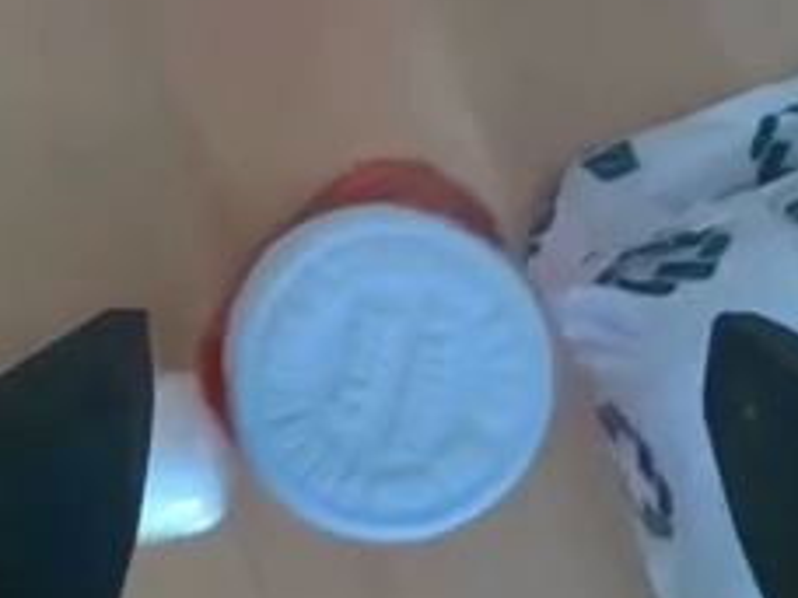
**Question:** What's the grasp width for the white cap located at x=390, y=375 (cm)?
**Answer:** 3.0 centimetres

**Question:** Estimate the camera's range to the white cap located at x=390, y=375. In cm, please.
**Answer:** 10.4 centimetres

